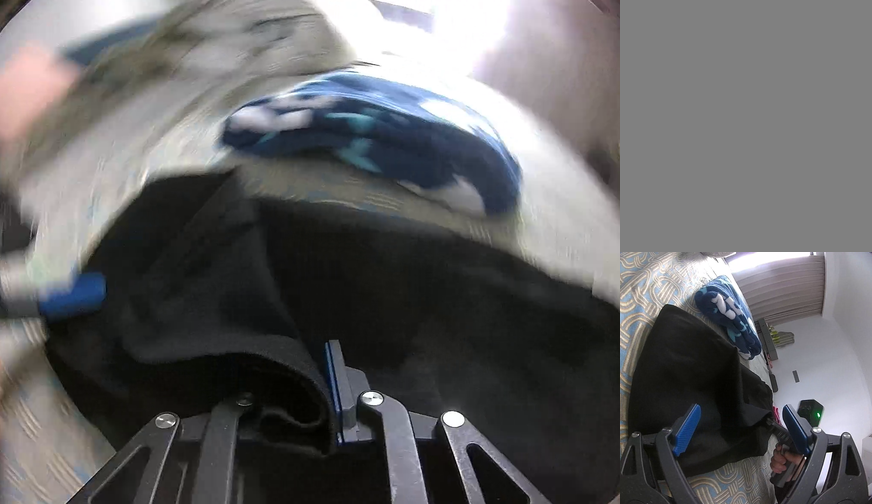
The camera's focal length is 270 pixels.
Prompt: For this image, is the camera closer to the spot at pixel <163, 71> or not, when compared with the spot at pixel <360, 112>? (yes/no)
Response: No

Prompt: Depth estimate for the spot at pixel <226, 434>, please. Answer in cm.
Response: 6 centimeters

Prompt: Please report the distance between the lens and the spot at pixel <215, 416>. Answer in cm.
Response: 7 centimeters

Prompt: How far back from the lens is the spot at pixel <459, 429>? Answer in cm.
Response: 6 centimeters

Prompt: Need the closer of the spot at pixel <339, 264> and the spot at pixel <180, 134> to the camera.
Response: The spot at pixel <339, 264>

Prompt: Using depth, how far is the spot at pixel <459, 429> from the spot at pixel <180, 134>? Answer in cm.
Response: 39 centimeters

